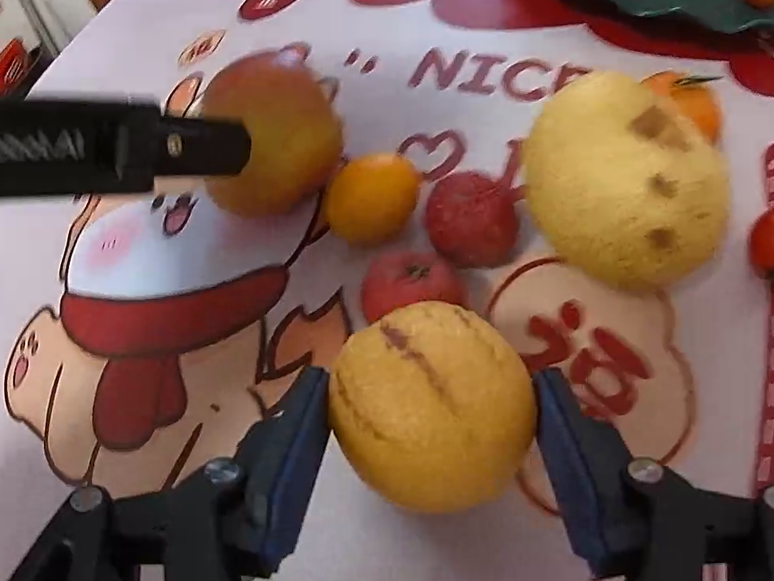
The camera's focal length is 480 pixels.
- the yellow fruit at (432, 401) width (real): 5 cm
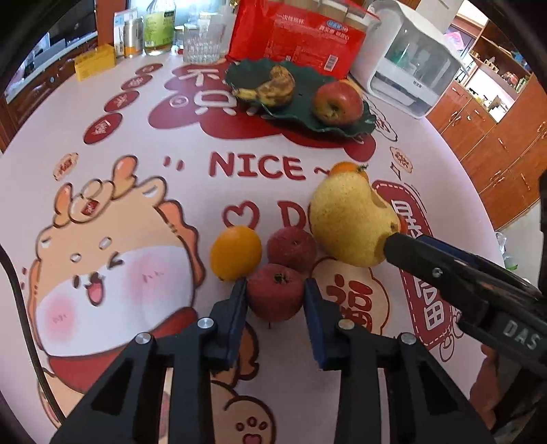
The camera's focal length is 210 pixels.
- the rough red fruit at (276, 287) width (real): 3 cm
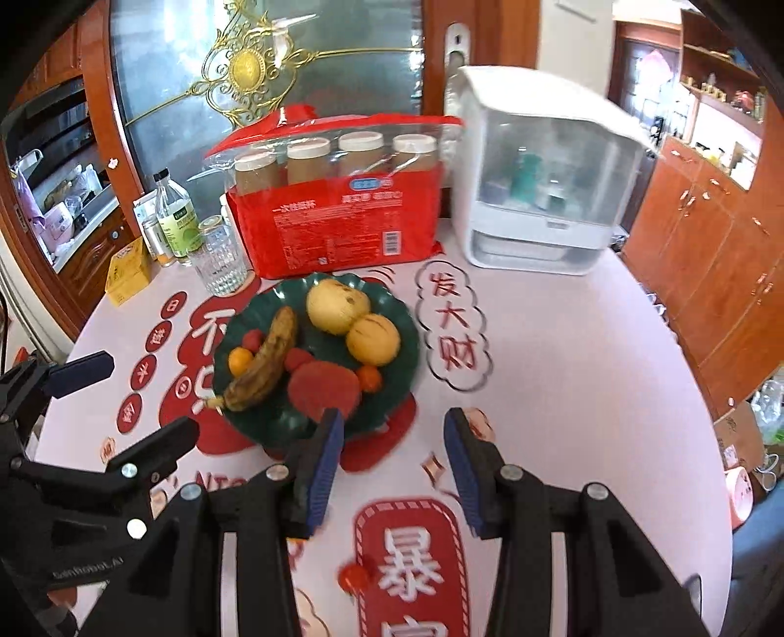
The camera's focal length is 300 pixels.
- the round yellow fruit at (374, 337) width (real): 5 cm
